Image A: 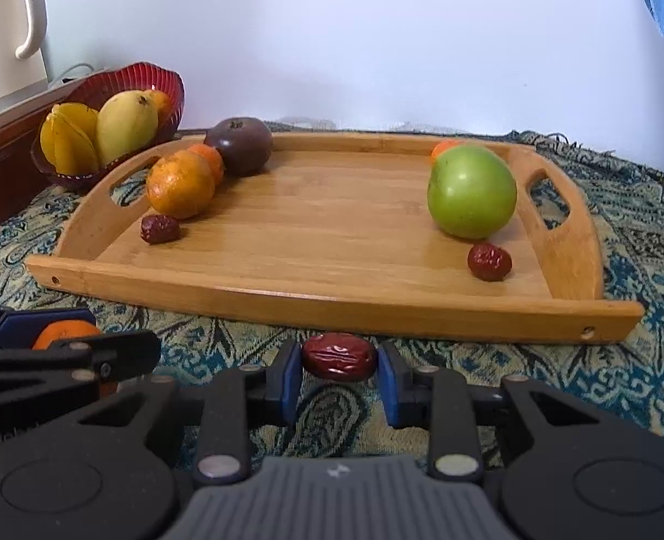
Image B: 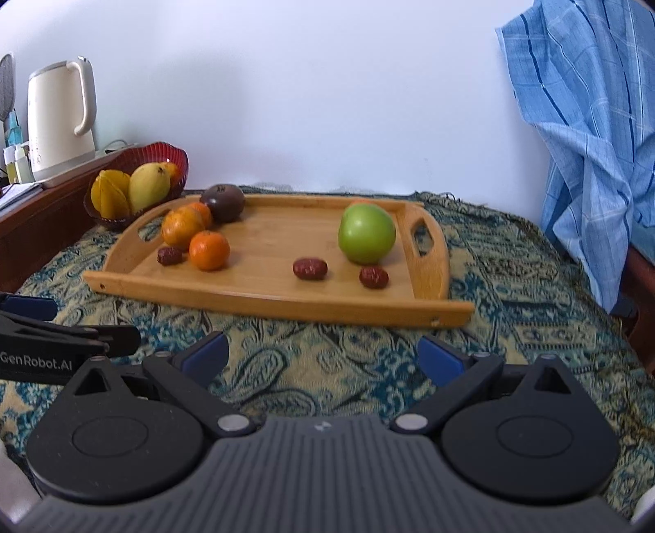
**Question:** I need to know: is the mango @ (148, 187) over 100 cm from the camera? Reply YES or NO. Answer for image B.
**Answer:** NO

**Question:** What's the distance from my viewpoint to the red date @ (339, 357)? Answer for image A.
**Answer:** 13.4 cm

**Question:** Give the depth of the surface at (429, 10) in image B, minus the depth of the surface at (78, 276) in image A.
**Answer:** 21.0 cm

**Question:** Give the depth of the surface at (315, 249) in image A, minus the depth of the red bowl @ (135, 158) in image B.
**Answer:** -28.0 cm

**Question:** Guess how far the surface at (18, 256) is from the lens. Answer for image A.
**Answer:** 28.6 cm

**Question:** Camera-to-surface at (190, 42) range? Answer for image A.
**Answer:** 56.4 cm

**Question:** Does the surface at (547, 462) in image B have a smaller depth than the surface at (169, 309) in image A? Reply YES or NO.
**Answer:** YES

